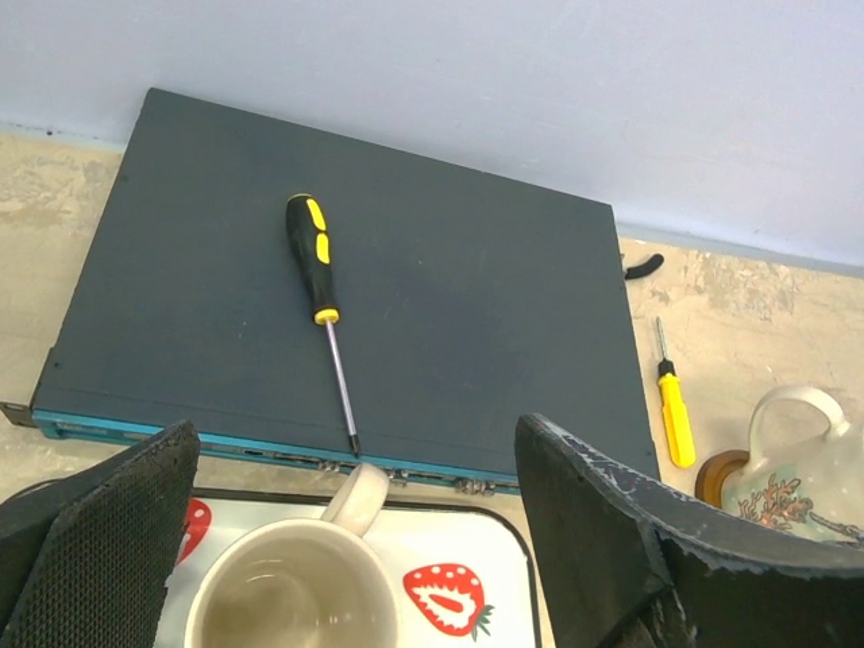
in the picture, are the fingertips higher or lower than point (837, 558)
The fingertips are higher in the picture.

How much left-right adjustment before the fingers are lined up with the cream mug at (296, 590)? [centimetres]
About 5.0 cm left, I think.

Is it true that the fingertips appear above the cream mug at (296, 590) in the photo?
Yes.

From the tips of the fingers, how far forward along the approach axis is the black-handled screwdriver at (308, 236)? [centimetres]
About 25.5 cm along the axis.

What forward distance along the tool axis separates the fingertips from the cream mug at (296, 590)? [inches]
The cream mug at (296, 590) is 1.5 in ahead.

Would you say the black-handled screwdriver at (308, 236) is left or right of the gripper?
Hmm, left.

